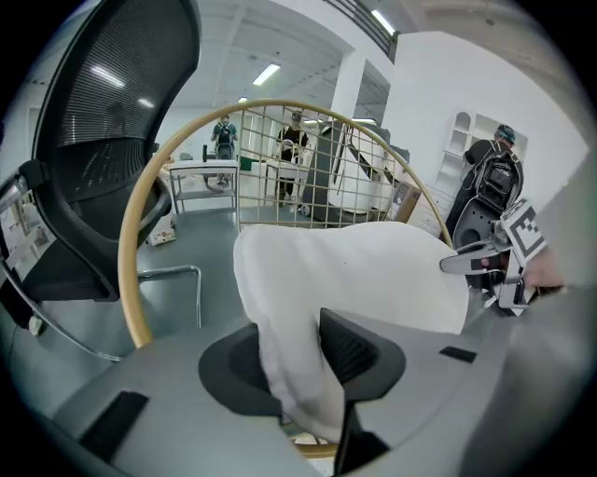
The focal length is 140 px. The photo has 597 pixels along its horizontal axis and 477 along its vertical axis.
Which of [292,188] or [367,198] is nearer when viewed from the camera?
[367,198]

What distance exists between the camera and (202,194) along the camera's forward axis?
1352 mm

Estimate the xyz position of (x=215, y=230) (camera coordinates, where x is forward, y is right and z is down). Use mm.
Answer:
(1072, -715, -75)

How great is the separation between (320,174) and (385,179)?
826mm

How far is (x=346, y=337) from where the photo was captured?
7.5cm

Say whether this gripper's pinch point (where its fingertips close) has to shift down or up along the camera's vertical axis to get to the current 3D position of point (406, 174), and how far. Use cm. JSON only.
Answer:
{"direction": "up", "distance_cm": 91.2}

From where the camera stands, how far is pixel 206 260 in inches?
30.14

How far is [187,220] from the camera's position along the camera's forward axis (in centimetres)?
112.6

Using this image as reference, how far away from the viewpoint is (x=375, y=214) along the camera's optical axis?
5.259ft

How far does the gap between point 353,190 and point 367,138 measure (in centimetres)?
46.9

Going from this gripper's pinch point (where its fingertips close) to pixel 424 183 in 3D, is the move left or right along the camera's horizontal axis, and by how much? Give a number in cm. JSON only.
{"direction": "right", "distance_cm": 159.6}

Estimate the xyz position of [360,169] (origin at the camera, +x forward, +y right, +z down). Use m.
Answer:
(1.082, 0.512, -0.605)

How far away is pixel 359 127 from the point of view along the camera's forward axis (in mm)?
276

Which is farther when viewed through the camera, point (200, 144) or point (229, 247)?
point (200, 144)

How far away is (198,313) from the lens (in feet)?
1.574

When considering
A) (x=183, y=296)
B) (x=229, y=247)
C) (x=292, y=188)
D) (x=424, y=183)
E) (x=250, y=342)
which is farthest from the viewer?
(x=292, y=188)

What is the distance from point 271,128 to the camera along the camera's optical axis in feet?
17.001

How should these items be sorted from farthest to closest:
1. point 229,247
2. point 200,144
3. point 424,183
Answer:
point 200,144, point 424,183, point 229,247

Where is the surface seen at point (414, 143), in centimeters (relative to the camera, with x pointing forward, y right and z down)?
(139.0, 155.6, -131.1)

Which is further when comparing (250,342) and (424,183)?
(424,183)

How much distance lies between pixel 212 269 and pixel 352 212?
1218mm

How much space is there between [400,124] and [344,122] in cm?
232.4

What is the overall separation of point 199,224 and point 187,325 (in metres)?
0.938

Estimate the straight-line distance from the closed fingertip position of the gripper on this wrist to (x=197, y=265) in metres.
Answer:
0.859

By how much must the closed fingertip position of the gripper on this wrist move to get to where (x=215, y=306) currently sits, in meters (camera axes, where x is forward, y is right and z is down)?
(0.427, -0.389, 0.243)

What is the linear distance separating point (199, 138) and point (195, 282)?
6.360 m

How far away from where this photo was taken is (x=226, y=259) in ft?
2.675
